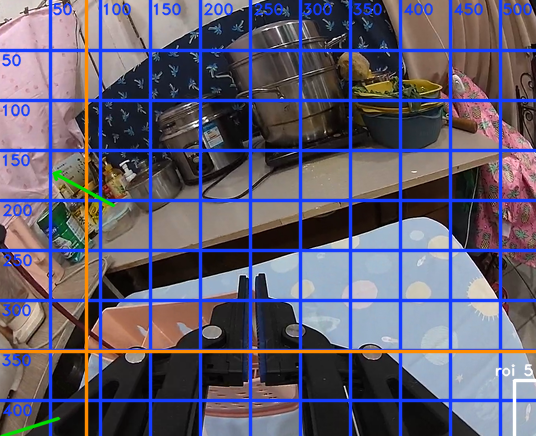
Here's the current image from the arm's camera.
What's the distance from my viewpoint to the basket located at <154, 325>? Roughly 21.4 cm.
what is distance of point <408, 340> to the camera Roughly 21.6 cm.
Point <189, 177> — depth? Roughly 76.0 cm.
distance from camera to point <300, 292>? Roughly 34.0 cm.
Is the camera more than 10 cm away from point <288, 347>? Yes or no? No.
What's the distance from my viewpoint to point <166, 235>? Roughly 56.4 cm.
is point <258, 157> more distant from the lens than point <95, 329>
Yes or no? Yes.
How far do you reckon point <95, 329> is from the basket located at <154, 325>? Roughly 7.1 cm.
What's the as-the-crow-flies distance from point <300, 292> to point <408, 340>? Roughly 17.0 cm.
